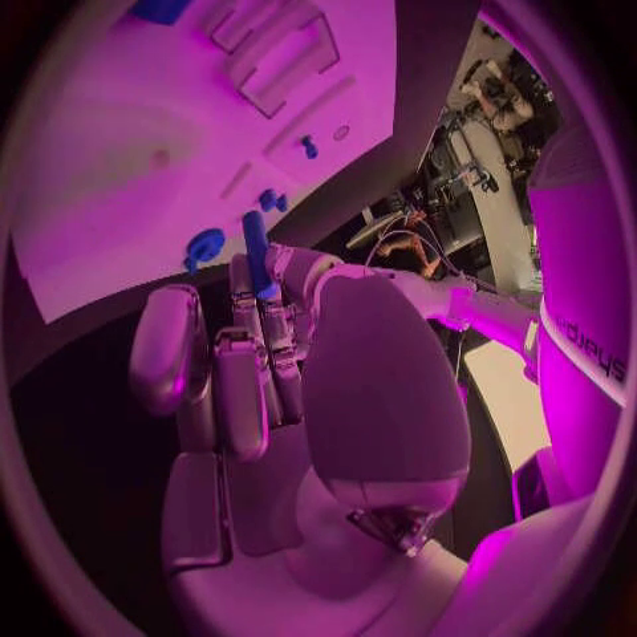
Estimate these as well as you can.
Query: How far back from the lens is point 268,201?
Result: About 21.8 centimeters from the camera.
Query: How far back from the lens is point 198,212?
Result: About 17.7 centimeters from the camera.
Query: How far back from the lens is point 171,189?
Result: About 12.0 centimeters from the camera.
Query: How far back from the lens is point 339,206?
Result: About 47.3 centimeters from the camera.
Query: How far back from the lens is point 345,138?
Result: About 19.5 centimeters from the camera.
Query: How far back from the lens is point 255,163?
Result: About 16.7 centimeters from the camera.
